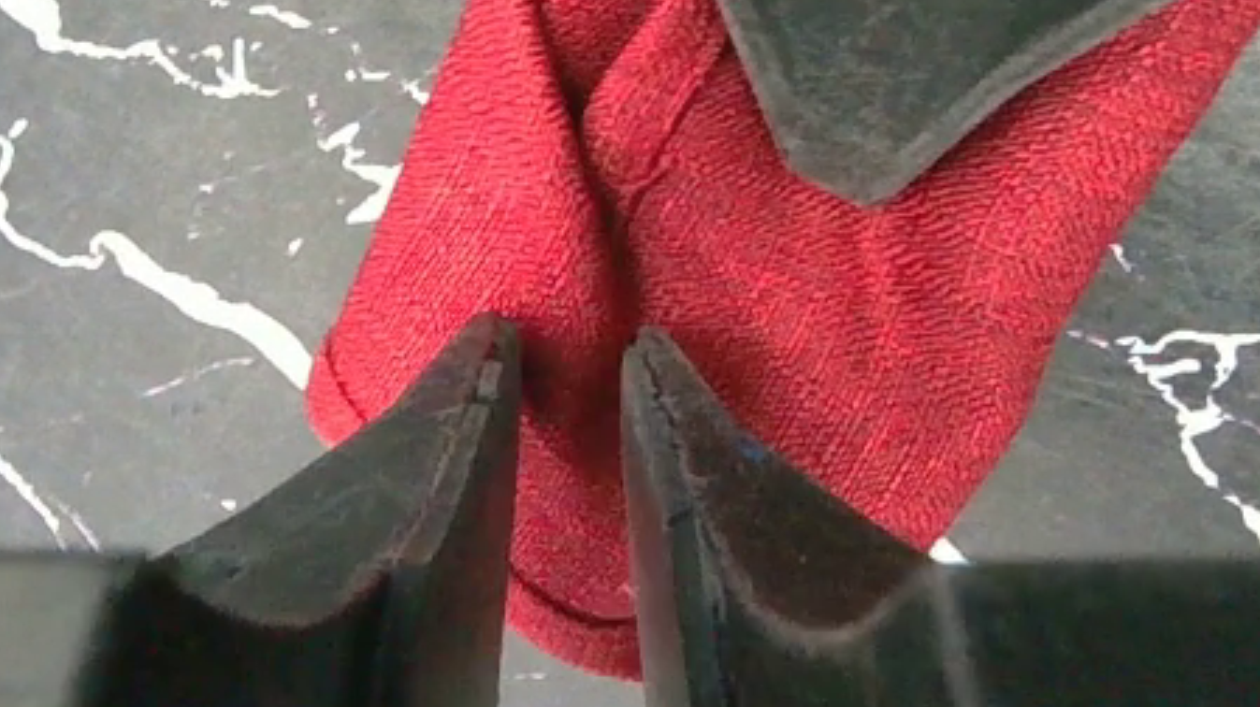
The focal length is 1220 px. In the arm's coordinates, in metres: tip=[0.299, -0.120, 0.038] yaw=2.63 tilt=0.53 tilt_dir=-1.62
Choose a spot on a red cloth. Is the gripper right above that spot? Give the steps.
Red cloth: at (601, 211)
Where the gripper would land: (564, 338)
Offset right in the picture ≈ 0.004 m
Offset up in the picture ≈ 0.016 m
Picture right, in the arm's axes = (cos(yaw), sin(yaw)) = (cos(2.63), sin(2.63)) = (-0.872, 0.490)
Picture up, in the arm's axes = (-sin(yaw), cos(yaw)) = (-0.490, -0.872)
Move = offset right × picture right + offset up × picture up = 0.004 × (-0.872, 0.490) + 0.016 × (-0.490, -0.872) = (-0.011, -0.012) m
New position = tip + move = (0.299, -0.120) + (-0.011, -0.012) = (0.288, -0.132) m
Distance to move = √((-0.011)² + (-0.012)²) = 0.016 m
Lined up (within 0.02 m)? 0.016 < 0.02, so yes
